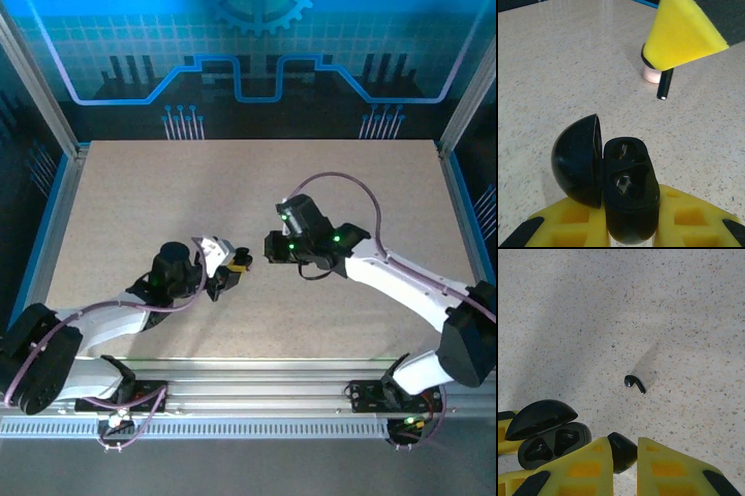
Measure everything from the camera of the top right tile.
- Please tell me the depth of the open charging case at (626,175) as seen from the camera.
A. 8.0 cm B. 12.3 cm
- A
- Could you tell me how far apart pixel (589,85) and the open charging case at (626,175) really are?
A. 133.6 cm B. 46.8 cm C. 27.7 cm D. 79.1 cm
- C
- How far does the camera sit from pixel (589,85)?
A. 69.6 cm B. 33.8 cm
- B
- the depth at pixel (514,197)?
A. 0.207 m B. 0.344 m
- A
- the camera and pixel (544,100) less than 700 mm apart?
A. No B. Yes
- B
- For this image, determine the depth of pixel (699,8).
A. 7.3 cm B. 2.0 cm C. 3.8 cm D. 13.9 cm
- A
